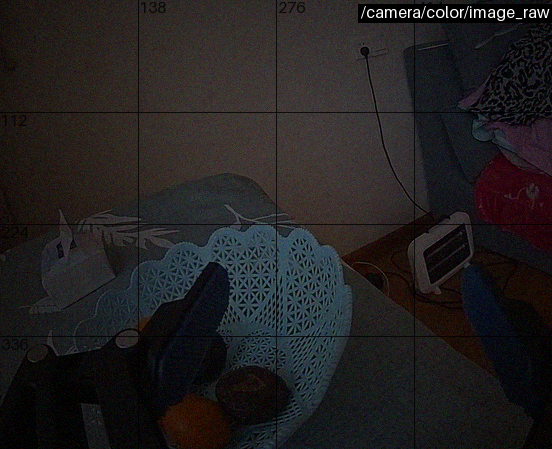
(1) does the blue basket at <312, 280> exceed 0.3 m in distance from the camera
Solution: No
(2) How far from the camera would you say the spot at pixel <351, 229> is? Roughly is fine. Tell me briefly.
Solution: 1.51 m or so.
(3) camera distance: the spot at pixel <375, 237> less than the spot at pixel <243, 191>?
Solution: No
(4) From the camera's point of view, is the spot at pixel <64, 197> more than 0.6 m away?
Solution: Yes
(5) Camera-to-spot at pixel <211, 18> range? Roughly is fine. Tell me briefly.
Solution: Looks like 1.08 m.
